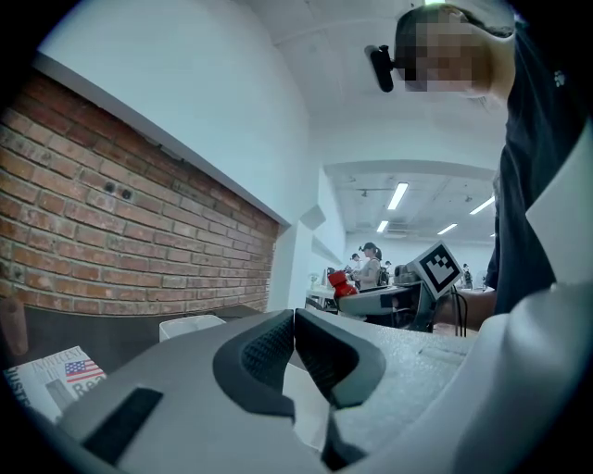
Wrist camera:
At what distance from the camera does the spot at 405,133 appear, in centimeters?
I'd estimate 110.6 cm.
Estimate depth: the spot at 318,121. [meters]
Around 1.620 m.
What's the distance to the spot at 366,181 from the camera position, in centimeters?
Its depth is about 295.9 cm.
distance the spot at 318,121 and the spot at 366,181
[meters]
They're about 1.922 m apart.
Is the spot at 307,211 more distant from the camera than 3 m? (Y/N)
N
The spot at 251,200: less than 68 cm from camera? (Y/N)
N
